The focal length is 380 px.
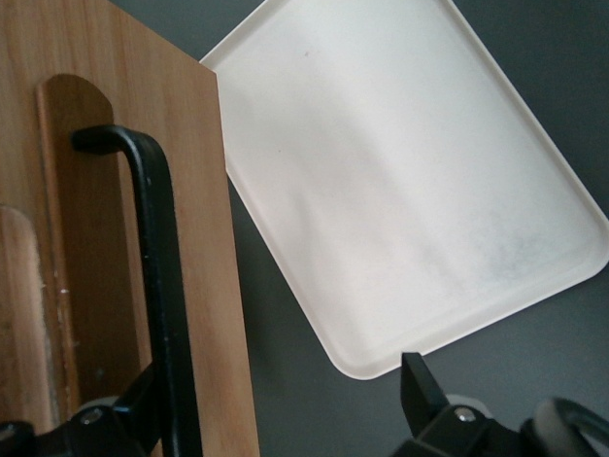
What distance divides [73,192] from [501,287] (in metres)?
0.33

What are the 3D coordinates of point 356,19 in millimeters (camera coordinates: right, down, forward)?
(51, -204, 363)

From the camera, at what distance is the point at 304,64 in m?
0.38

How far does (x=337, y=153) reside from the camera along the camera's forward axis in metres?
0.38

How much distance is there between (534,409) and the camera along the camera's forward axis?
321mm

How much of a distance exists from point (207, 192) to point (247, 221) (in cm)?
19.4

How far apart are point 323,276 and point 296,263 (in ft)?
0.10

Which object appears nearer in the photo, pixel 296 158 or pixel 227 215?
pixel 227 215

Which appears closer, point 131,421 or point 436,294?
point 131,421

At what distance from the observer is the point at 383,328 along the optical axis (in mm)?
364

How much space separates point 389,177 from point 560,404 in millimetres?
280

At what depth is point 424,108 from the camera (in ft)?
1.13

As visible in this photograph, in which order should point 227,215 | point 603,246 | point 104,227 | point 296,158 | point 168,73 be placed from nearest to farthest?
1. point 104,227
2. point 168,73
3. point 227,215
4. point 603,246
5. point 296,158

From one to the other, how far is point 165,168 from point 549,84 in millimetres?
323

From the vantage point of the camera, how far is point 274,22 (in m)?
0.39

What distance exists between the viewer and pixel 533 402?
0.32m

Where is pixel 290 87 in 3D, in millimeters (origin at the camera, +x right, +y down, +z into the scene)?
(-14, -147, 390)

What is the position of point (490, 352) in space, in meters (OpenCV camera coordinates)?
(0.168, 0.112, 0.332)

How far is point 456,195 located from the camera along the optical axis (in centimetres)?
33.6

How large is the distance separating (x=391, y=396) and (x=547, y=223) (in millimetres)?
215

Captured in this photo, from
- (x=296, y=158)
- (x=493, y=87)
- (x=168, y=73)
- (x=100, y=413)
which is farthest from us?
(x=296, y=158)

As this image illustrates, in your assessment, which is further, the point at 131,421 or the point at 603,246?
the point at 603,246

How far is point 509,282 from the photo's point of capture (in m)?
0.32
